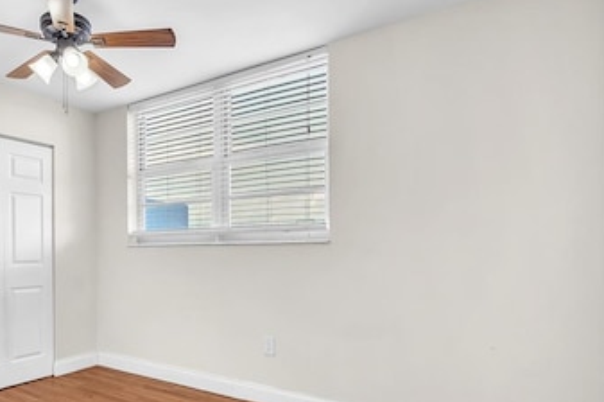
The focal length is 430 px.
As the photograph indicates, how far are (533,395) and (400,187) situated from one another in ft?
4.20

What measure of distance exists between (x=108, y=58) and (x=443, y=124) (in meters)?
2.19

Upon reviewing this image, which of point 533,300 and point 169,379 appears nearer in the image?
point 533,300

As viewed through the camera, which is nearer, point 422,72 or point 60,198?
point 422,72

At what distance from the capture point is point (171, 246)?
3.51 metres

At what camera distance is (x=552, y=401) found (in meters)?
2.42

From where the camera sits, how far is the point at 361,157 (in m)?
2.95

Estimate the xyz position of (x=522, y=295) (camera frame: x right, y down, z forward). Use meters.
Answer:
(1.07, 0.51, 2.54)

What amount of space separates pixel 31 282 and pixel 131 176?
130 centimetres

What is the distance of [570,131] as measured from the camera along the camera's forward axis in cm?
255

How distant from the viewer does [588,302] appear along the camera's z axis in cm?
243

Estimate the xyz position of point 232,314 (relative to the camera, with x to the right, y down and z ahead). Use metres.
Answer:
(-0.57, 0.89, 3.23)

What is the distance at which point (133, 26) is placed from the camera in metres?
2.52

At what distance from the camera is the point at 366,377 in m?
2.77

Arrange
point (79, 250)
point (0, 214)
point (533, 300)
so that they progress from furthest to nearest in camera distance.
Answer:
1. point (79, 250)
2. point (0, 214)
3. point (533, 300)

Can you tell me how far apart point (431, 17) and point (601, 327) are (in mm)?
1842

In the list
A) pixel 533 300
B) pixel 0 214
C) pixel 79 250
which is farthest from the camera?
pixel 79 250

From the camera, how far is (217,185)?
3423 millimetres

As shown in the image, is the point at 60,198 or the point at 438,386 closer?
the point at 438,386

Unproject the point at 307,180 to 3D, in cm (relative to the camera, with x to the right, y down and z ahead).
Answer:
(-1, -13, 314)

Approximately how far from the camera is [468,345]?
2595 mm

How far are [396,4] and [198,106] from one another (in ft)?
5.43

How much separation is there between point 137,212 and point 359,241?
81.0 inches
